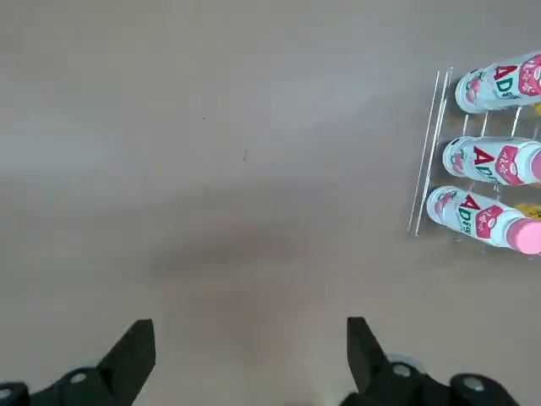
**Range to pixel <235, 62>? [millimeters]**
Roughly 561 mm from the viewpoint.

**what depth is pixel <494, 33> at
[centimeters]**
Roughly 53.4 cm from the viewpoint.

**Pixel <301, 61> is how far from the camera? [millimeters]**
556 mm, roughly.

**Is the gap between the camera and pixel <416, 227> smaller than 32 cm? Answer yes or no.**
no

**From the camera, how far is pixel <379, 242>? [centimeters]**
I'd say 61.4 cm.

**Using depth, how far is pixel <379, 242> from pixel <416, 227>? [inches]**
~2.9 in

